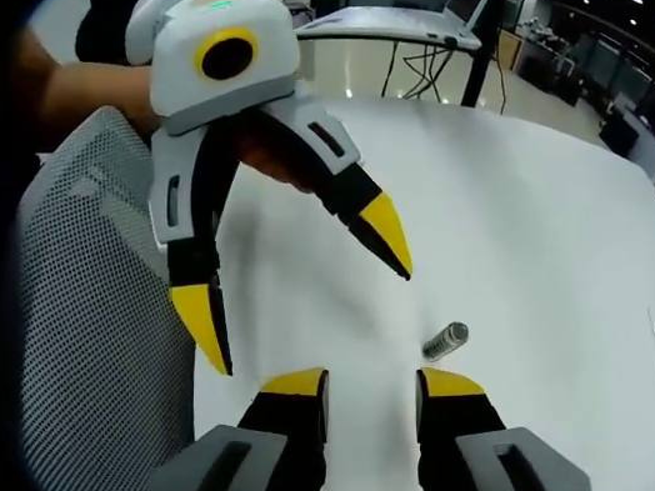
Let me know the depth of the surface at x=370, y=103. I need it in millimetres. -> 415 mm.
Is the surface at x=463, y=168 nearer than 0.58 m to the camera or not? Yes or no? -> Yes.
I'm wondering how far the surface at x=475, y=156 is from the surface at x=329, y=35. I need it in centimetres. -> 26.8 cm.
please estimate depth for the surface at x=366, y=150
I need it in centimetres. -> 32.9 cm.
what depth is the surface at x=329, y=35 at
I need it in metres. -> 0.275 m.
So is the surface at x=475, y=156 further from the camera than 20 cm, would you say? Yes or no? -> Yes.
